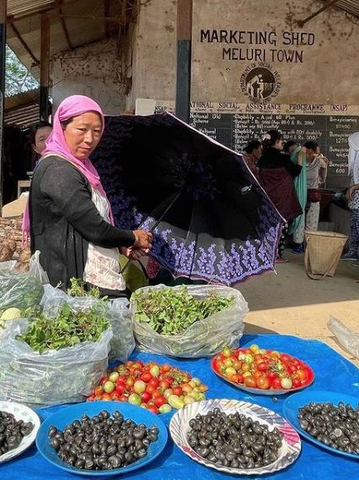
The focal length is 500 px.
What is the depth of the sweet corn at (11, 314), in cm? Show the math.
Endpoints: (0, 317), (21, 313)
Physical size ≈ 10.5 cm
Size in the image = √((21 - 0)² + (317 - 313)²) = 21 px
Distance from the camera = focal length · physical size / size in the image = 500 · 10.5 / 21 = 250.0 cm
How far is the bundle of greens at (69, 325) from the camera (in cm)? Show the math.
Endpoints: (17, 338), (105, 317)
Physical size ≈ 38.8 cm
Size in the image = √((105 - 17)² + (338 - 317)²) = 90 px
Distance from the camera = focal length · physical size / size in the image = 500 · 38.8 / 90 = 215.6 cm
